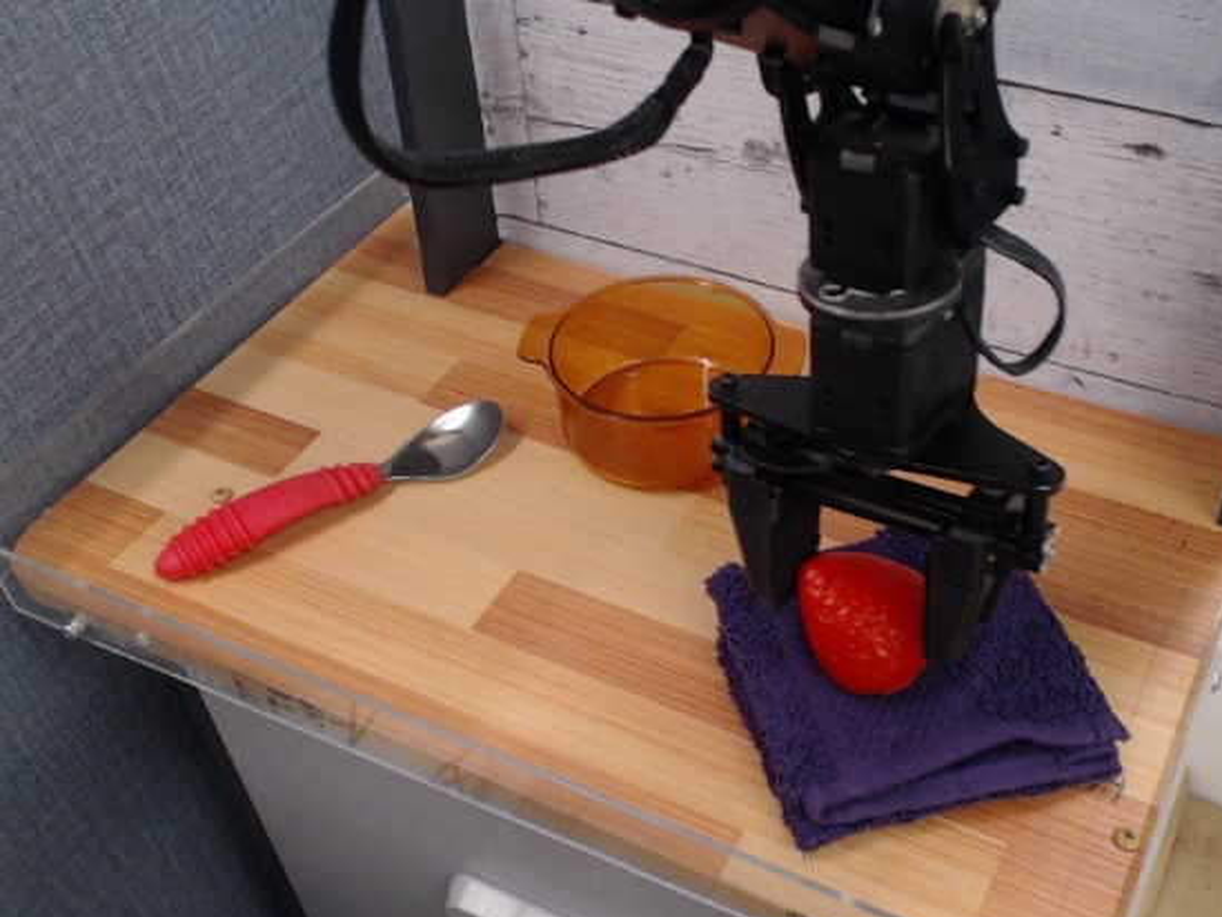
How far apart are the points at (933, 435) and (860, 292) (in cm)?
4.9
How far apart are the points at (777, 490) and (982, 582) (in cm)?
6.3
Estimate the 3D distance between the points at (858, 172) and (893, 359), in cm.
4.7
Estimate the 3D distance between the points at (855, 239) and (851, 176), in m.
0.015
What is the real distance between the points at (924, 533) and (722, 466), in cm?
6.4
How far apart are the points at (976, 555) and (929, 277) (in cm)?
7.2
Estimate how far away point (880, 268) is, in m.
0.318
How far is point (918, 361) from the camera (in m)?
0.333
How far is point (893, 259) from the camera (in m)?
0.315
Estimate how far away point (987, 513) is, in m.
0.348
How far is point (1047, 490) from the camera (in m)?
0.335
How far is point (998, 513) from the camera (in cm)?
34.6
